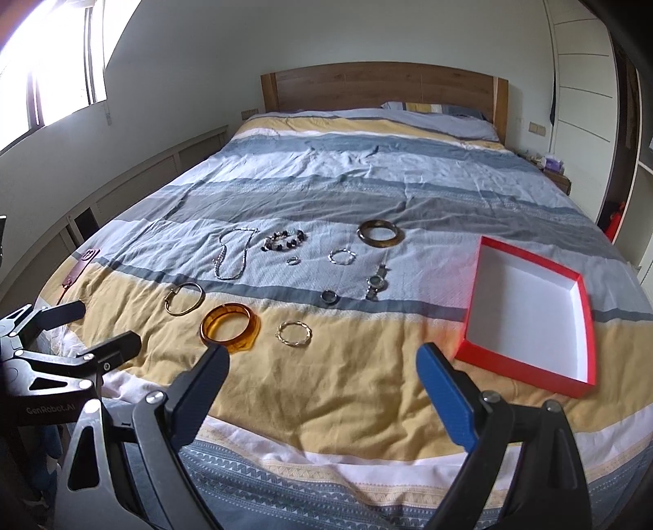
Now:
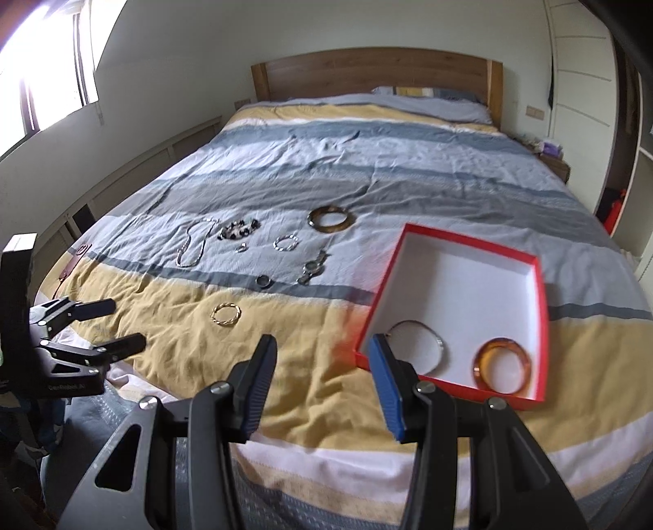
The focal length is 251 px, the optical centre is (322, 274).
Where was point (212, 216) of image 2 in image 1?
[246, 225]
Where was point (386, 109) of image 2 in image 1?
[398, 124]
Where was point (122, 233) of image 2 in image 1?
[137, 239]
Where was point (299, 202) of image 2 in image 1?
[344, 215]
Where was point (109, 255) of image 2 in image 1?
[124, 262]
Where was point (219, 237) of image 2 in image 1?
[263, 247]
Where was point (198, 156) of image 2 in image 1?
[211, 164]
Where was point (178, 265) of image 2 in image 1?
[218, 277]
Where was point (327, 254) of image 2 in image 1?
[387, 268]
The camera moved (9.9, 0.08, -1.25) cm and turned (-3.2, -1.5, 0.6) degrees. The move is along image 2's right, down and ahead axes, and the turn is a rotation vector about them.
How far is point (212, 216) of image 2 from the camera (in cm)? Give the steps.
In image 1: (246, 225)
Lens distortion: too large to triangulate
Depth: about 50.2 cm
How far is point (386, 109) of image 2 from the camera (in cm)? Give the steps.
In image 1: (398, 124)
Lens distortion: too large to triangulate
Depth: about 114.4 cm
